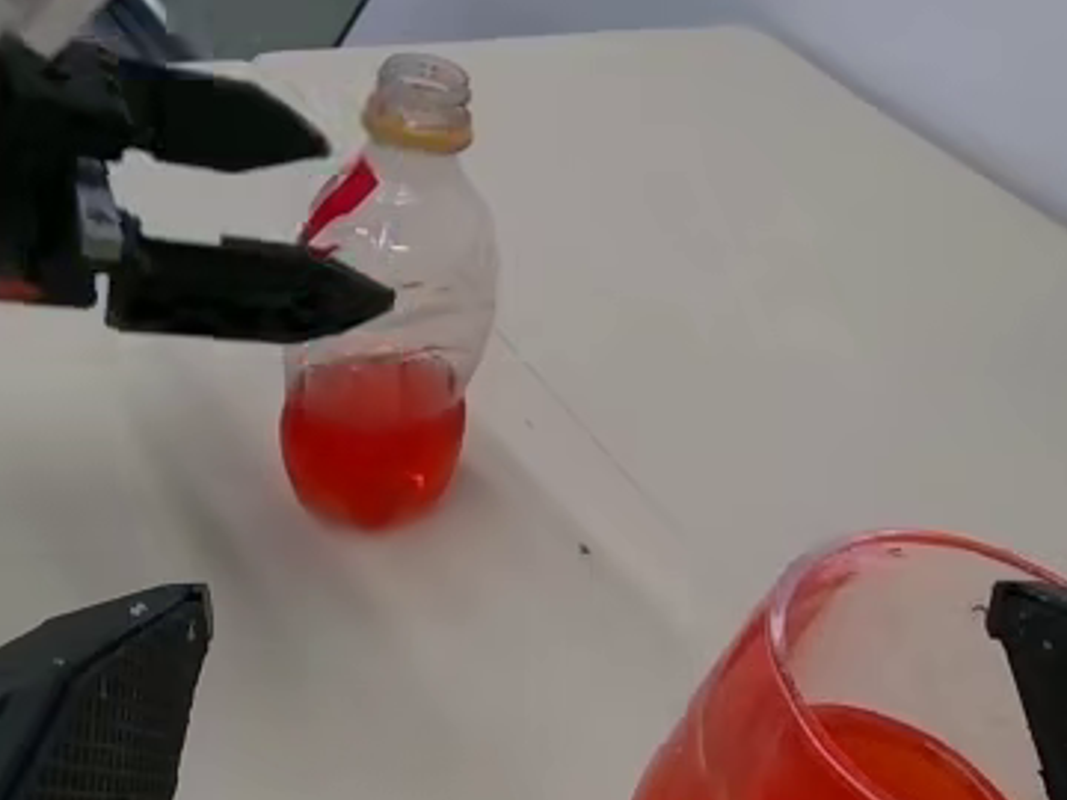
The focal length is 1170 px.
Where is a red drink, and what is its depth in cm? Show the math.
Pixel: (369, 425)
Opposite edges: (283, 442), (460, 442)
Apparent size = 460 - 283 = 177 px
Real size ~ 5.8 cm
Distance from the camera = focal length * real size / apparent size = 1170 * 5.8 / 177 = 38.3 cm
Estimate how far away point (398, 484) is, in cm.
38.1
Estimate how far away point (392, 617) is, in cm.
37.3
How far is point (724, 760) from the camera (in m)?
0.159
